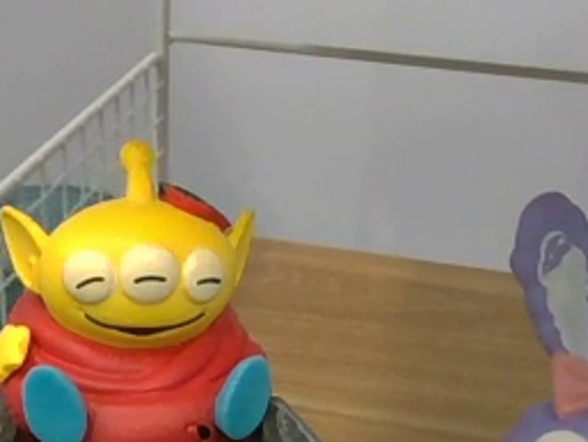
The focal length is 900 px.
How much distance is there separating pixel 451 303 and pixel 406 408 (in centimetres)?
6.0

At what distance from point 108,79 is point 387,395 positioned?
48.9 centimetres

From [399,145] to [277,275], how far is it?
346 millimetres

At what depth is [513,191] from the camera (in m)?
0.629

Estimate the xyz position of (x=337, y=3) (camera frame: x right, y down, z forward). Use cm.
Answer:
(2.6, -14.1, 60.9)

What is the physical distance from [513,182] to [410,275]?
0.333 meters

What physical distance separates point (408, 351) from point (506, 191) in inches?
14.82

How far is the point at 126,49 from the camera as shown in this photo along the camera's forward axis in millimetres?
669

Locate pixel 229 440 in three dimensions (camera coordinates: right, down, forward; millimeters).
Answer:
(-9, 32, 127)

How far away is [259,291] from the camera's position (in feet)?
0.977

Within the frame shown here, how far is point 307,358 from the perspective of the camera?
26.6 cm

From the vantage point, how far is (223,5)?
632mm

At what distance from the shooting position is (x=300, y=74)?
638 mm

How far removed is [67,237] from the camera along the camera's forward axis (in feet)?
0.397

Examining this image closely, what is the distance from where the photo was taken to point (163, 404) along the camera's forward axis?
0.395 feet

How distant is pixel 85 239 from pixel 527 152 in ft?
1.731

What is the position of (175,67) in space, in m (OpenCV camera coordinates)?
(-0.088, -0.112, 0.663)

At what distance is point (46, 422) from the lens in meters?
0.116
